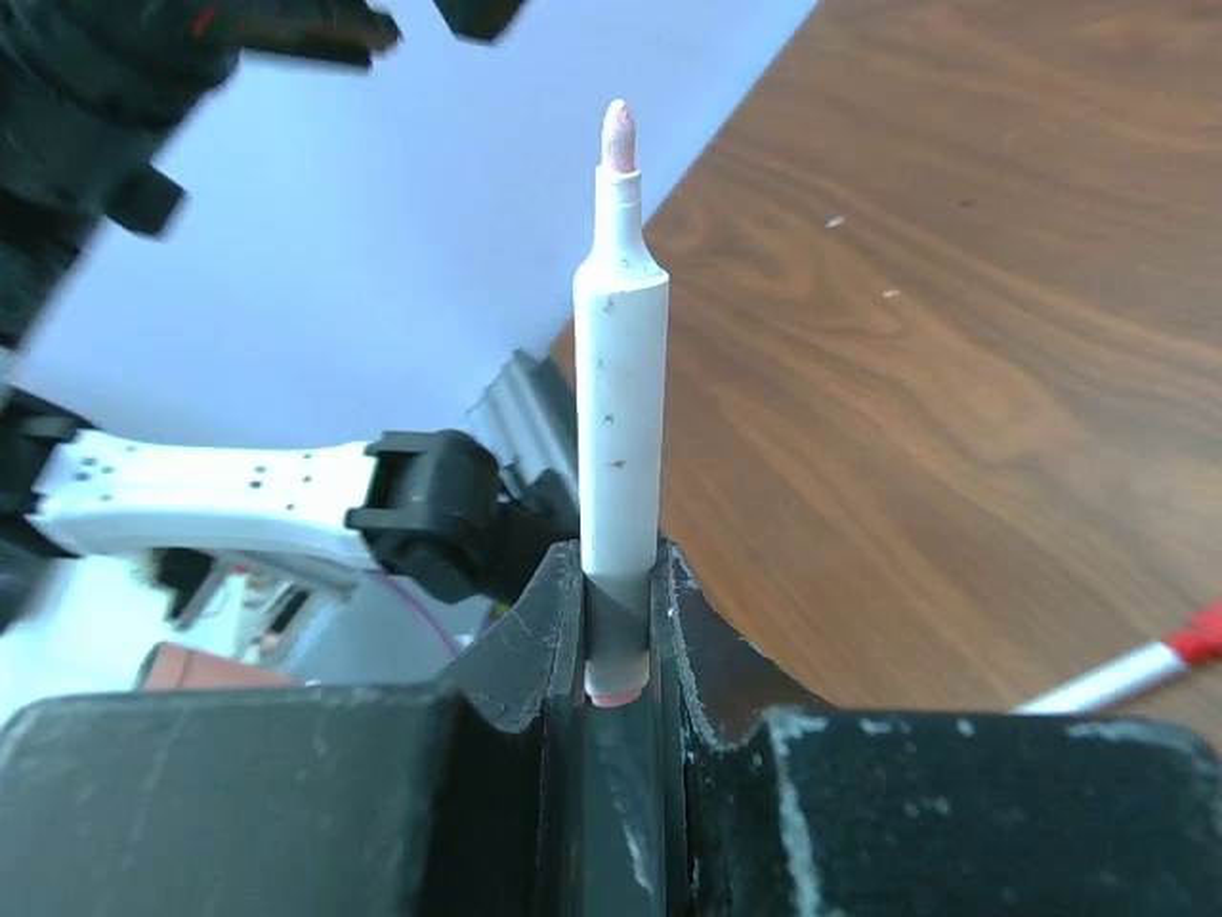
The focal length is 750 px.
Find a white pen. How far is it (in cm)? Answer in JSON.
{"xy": [621, 287], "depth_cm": 9.8}
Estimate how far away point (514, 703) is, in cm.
7.4
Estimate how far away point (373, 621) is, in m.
0.71
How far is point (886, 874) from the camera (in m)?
0.03
